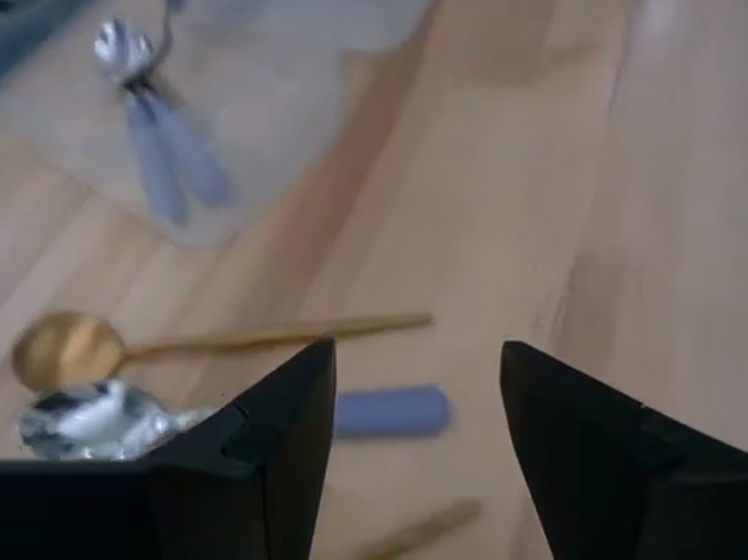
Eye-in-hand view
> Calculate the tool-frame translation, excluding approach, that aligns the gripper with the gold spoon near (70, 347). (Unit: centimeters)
left 14.1 cm and down 4.4 cm
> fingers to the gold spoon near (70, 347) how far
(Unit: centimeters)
17.5 cm
